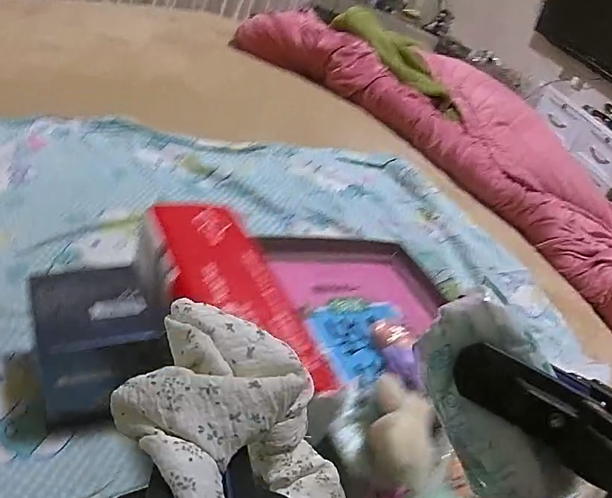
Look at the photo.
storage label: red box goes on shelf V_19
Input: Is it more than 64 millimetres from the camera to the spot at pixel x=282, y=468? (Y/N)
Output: Y
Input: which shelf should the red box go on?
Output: shelf V_19
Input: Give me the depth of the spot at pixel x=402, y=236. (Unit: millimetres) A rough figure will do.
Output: 595 millimetres
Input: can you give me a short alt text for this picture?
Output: a blurry view of boxes and small items on a patterned sheet, with a puffy pink cover behind them.
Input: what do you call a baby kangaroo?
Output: a joey
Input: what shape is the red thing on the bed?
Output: it's a long rectangular box shape.
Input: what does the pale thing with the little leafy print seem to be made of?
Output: it looks like soft, crinkly fabric.
